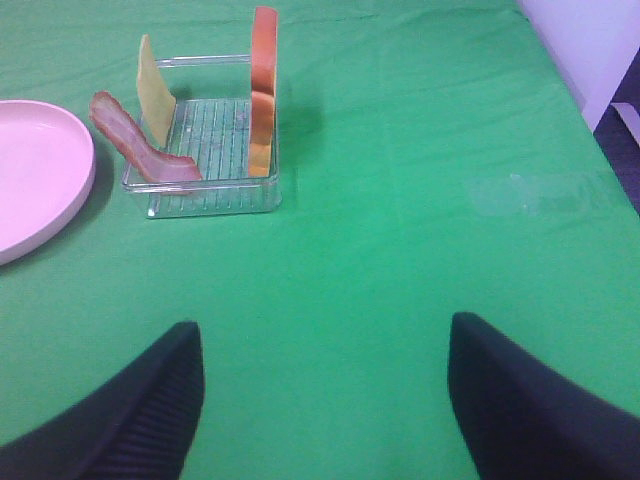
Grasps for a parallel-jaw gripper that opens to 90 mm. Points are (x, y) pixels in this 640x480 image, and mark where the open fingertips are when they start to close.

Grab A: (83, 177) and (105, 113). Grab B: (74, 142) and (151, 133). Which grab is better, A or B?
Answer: B

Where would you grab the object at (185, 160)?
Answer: [[196, 216], [204, 152]]

